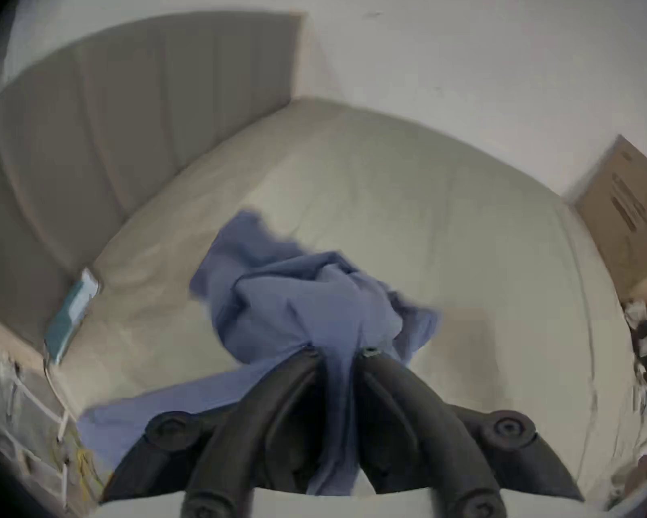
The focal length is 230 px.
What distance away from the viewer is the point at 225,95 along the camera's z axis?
44.3 cm

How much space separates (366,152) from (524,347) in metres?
0.532

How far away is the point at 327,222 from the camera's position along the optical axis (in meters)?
0.362

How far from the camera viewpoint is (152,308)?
24.7 cm

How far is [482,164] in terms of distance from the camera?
2.005ft

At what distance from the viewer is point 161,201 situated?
0.357 m

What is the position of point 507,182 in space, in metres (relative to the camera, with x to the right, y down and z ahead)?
(0.613, -0.247, 0.572)

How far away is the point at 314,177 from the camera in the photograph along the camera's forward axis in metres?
0.428

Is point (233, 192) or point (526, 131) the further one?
point (526, 131)

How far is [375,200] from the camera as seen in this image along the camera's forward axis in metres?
0.408

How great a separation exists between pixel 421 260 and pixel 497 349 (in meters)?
0.185

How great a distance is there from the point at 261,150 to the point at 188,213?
23.6cm

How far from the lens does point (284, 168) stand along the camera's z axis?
1.439ft

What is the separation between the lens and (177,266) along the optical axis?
287mm

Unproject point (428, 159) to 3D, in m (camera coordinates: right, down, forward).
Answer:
(0.289, -0.274, 0.549)

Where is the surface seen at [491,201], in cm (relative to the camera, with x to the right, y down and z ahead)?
(43.8, -14.7, 48.0)

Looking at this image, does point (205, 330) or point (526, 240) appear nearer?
point (205, 330)

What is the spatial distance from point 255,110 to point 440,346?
754 millimetres

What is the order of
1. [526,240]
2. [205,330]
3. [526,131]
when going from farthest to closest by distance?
1. [526,131]
2. [526,240]
3. [205,330]

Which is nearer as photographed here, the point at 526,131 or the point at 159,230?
the point at 159,230

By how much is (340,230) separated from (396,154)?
33.0cm

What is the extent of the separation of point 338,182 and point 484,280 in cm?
32.5

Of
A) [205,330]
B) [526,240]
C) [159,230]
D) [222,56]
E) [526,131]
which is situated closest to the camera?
[205,330]
